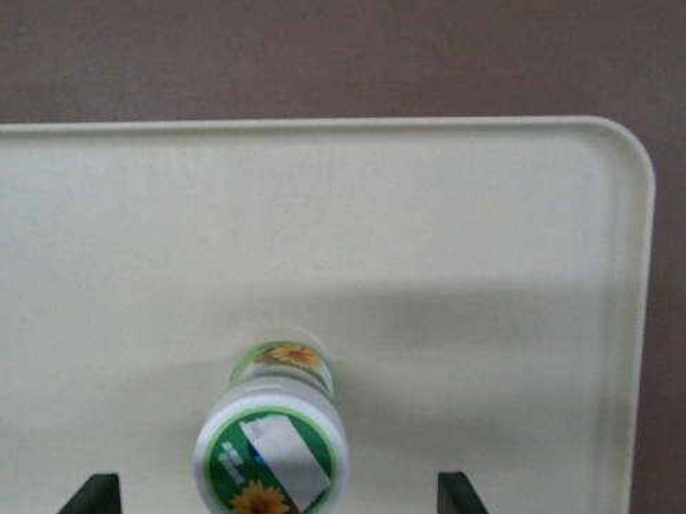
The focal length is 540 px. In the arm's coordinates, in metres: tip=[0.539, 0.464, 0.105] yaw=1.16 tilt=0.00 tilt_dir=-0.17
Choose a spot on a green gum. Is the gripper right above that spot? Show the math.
Green gum: at (275, 457)
Going straight down, the gripper lands at: (287, 437)
Gap right in the picture ≈ -0.005 m
Gap up in the picture ≈ -0.006 m
Picture right, in the arm's axes = (cos(yaw), sin(yaw)) = (cos(1.16), sin(1.16)) = (0.399, 0.917)
Picture up, in the arm's axes = (-sin(yaw), cos(yaw)) = (-0.917, 0.399)
Move = gap right × picture right + gap up × picture up = -0.005 × (0.399, 0.917) + (-0.006) × (-0.917, 0.399) = (0.004, -0.007) m
Goal = tip + move = (0.539, 0.464) + (0.004, -0.007) = (0.543, 0.457) m
Length of the move = √(0.004² + (-0.007)²) = 0.008 m
Lined up (within 0.02 m)? 0.008 < 0.02, so yes
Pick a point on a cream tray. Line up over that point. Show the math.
Cream tray: at (28, 262)
Going straight down, the gripper lands at: (287, 437)
Gap right in the picture ≈ -0.128 m
Gap up in the picture ≈ 0.056 m
Picture right, in the arm's axes = (cos(yaw), sin(yaw)) = (cos(1.16), sin(1.16)) = (0.399, 0.917)
Picture up, in the arm's axes = (-sin(yaw), cos(yaw)) = (-0.917, 0.399)
Move = gap right × picture right + gap up × picture up = -0.128 × (0.399, 0.917) + 0.056 × (-0.917, 0.399) = (-0.102, -0.095) m
Goal = tip + move = (0.539, 0.464) + (-0.102, -0.095) = (0.437, 0.369) m
Length of the move = √((-0.102)² + (-0.095)²) = 0.139 m
Lined up already (within 0.02 m)? 0.139 ≥ 0.02, so no
